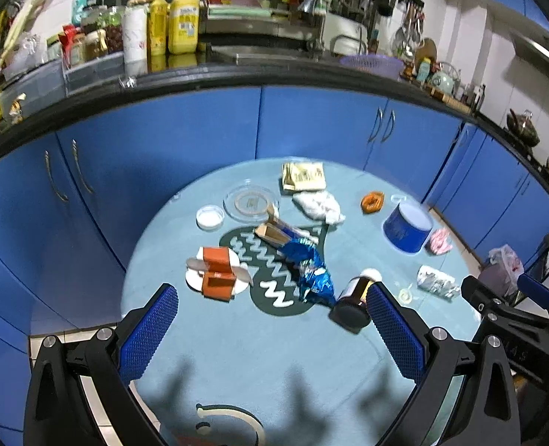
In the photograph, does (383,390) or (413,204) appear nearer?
(383,390)

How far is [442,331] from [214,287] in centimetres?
21.7

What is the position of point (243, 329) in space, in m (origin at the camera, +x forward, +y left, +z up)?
(0.222, 0.032, -0.112)

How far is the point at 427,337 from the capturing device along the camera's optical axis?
0.214 ft

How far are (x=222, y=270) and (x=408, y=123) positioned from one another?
0.72 m

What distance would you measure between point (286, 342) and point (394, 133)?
2.213 feet

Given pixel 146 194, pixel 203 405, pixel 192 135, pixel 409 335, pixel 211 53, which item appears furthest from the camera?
pixel 211 53

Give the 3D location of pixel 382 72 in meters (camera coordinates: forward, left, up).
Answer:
(0.635, -0.395, 0.545)

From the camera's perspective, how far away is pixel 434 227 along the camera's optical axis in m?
0.38

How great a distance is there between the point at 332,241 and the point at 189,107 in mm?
311

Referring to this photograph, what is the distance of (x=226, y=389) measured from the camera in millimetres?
174

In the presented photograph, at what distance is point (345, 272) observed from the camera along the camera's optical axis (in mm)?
287

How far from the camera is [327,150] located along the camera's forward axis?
0.55 m

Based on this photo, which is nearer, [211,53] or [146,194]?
[146,194]

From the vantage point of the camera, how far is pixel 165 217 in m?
0.32

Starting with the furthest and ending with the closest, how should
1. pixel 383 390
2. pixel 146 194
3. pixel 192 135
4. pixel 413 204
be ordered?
pixel 146 194 > pixel 192 135 > pixel 413 204 > pixel 383 390

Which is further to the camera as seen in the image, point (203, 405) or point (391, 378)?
point (391, 378)

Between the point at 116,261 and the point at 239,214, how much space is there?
1.277 feet

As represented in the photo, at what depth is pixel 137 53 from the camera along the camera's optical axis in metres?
0.43

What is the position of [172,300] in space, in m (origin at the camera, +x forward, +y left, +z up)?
(0.103, 0.051, -0.039)

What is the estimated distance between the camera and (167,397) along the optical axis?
0.511 feet

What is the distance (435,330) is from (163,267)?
0.923 feet

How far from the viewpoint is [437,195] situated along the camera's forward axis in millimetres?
1283
